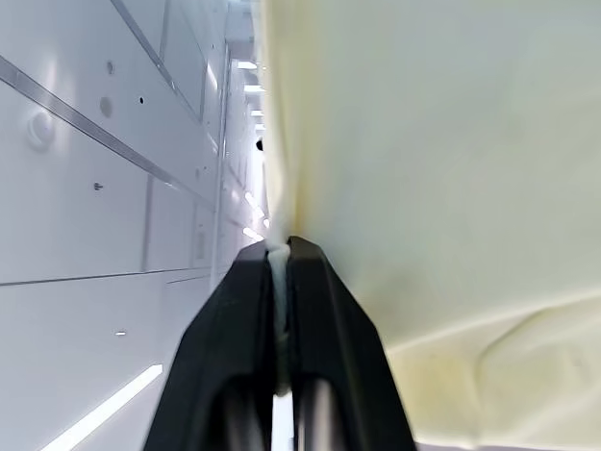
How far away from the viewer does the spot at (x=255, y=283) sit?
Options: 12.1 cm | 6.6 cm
6.6 cm
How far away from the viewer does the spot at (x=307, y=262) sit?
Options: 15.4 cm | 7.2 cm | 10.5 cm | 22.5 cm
7.2 cm
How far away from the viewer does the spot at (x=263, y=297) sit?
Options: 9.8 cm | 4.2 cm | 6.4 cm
6.4 cm
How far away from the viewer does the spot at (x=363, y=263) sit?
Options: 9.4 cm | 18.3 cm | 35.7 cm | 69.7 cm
9.4 cm
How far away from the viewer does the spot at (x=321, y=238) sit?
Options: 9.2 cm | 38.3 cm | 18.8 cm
9.2 cm
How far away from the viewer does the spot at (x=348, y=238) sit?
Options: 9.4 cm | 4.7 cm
9.4 cm
